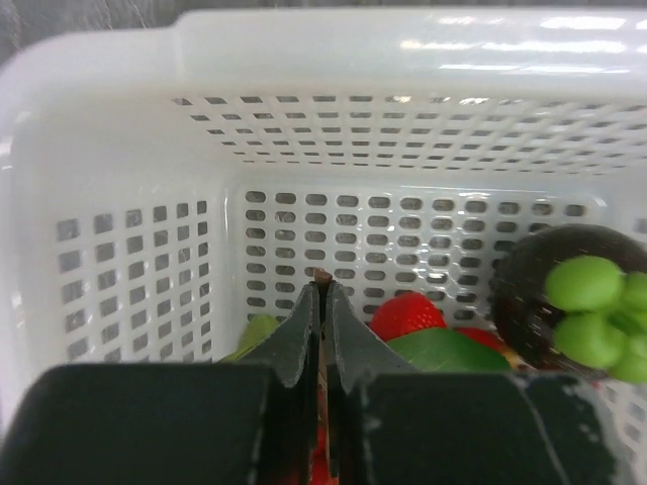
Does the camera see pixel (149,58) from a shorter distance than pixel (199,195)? yes
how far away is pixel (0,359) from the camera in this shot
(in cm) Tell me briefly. Maybe 11.8 cm.
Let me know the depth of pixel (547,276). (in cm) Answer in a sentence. The depth is 14.8 cm.
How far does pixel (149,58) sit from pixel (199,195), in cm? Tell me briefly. Approximately 9.2 cm.
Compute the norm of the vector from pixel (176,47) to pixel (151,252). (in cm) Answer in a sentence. It comes to 9.0 cm.
